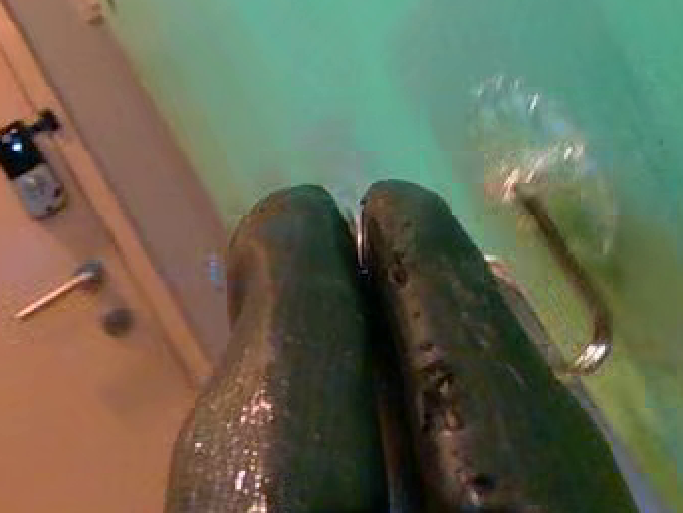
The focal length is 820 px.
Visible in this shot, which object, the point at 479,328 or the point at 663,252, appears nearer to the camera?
the point at 479,328

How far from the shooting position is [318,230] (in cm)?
8.5

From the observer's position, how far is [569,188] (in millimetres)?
109

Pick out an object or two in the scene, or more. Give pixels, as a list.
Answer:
- clear stick-on hook (577, 272)

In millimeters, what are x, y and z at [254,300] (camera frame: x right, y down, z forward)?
(-8, 4, 74)

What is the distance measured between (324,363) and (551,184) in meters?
0.058

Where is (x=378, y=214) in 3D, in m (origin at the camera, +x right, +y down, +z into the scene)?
(0.004, -0.005, 0.094)

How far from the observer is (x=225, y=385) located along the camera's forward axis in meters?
0.066

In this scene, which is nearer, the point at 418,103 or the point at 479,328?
the point at 479,328

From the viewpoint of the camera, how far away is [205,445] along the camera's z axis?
62 millimetres

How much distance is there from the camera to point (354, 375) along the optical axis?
6.7cm

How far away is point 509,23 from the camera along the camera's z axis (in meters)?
0.103

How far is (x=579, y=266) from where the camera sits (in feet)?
0.386

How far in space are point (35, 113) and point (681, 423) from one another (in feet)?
3.711

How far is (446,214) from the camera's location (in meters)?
0.095

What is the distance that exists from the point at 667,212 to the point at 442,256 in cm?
3.1

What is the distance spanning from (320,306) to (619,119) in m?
0.045
